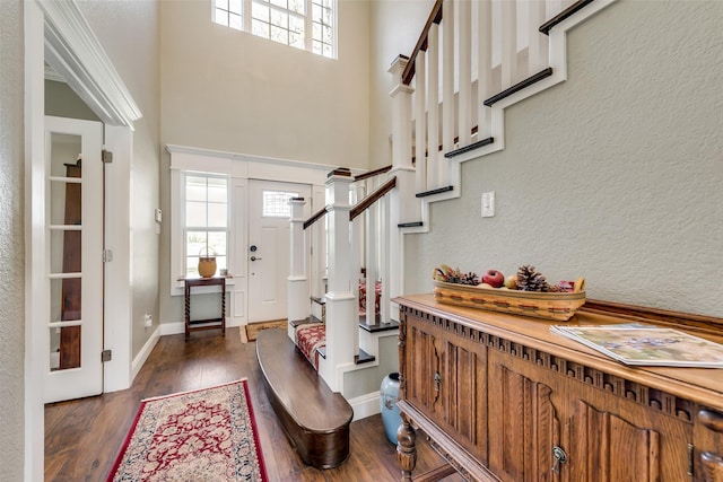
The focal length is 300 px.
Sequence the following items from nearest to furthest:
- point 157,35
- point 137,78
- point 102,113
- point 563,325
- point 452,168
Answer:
point 563,325, point 452,168, point 102,113, point 137,78, point 157,35

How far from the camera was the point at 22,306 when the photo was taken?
1.06 m

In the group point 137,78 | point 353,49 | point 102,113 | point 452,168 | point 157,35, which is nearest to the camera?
point 452,168

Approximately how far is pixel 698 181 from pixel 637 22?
57 cm

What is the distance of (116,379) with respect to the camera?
7.25 ft

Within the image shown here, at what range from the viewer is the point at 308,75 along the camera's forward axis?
448 centimetres

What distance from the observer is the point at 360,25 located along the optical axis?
16.1ft

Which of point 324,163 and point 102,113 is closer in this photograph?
point 102,113

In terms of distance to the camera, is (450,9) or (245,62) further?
(245,62)

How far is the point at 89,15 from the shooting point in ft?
5.47

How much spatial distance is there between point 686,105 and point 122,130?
312cm

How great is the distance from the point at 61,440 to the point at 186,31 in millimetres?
4313

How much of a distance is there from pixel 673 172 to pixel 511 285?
0.57 metres

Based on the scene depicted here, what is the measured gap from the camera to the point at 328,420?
154 centimetres

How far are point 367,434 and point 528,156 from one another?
1698 mm

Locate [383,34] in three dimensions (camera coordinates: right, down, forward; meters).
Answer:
(0.33, -3.11, 4.54)

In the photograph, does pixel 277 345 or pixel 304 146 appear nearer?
pixel 277 345

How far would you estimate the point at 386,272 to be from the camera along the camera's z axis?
1985mm

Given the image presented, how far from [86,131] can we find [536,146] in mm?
2877

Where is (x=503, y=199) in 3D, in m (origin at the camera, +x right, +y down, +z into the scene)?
(0.66, -0.19, 1.40)

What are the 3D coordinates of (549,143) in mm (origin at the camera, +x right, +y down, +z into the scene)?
(763, -394, 1224)

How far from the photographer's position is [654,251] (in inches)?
37.1

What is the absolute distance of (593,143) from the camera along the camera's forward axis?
1.09 m
